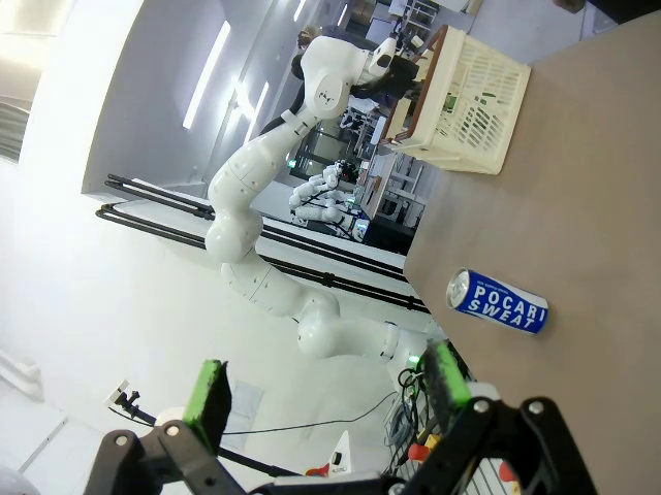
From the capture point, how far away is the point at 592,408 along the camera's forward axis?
0.955 feet

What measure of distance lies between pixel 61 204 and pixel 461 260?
2115 millimetres

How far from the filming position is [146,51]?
1.827 m

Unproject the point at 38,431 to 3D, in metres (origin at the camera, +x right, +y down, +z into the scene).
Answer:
(-2.020, 1.227, 1.782)

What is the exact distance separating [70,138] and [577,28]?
3102 millimetres

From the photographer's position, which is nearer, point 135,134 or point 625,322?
point 625,322

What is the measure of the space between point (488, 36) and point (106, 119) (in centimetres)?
388.4

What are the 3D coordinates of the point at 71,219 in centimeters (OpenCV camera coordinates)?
(-148.7, -20.4, 177.2)

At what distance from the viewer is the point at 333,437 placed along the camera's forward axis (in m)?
2.208

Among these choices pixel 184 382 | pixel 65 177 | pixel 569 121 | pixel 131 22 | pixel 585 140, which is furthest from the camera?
pixel 184 382

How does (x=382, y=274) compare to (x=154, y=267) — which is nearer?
(x=382, y=274)

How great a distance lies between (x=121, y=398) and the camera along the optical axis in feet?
1.873

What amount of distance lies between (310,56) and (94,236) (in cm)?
172.4

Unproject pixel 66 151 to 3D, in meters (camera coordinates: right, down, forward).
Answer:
(-1.505, -0.591, 1.688)

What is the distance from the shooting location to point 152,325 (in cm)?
193.3

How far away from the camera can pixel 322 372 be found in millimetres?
2074

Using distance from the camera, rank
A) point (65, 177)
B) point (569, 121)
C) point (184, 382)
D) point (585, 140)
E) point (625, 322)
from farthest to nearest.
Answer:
point (184, 382), point (65, 177), point (569, 121), point (585, 140), point (625, 322)

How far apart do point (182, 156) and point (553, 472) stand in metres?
3.403

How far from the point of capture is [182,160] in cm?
307.3

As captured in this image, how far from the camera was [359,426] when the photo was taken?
2188 millimetres

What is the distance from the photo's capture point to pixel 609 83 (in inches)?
14.75

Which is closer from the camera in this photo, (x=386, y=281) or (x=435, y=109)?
(x=435, y=109)

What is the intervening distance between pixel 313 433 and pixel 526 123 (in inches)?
84.82
